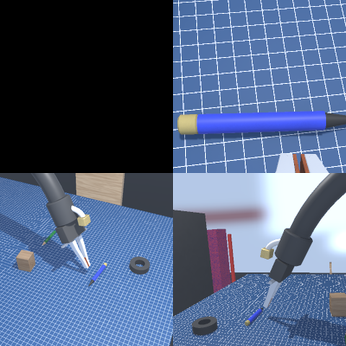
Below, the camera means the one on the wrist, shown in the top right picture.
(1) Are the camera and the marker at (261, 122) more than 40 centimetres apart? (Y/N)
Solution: N
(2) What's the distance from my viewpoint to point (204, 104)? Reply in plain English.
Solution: Relative to the camera, point (204, 104) sits at a depth of 17.9 centimetres.
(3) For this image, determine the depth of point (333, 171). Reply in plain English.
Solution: From the look of it, point (333, 171) is 16.2 centimetres from the camera.
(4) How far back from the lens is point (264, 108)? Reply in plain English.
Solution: Point (264, 108) lies at roughly 17.8 centimetres from the camera.
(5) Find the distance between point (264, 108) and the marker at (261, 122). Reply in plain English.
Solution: Taking depth into account, point (264, 108) and the marker at (261, 122) are 1.7 centimetres apart.
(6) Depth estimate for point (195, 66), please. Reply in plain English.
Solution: Point (195, 66) lies at roughly 19.0 centimetres from the camera.
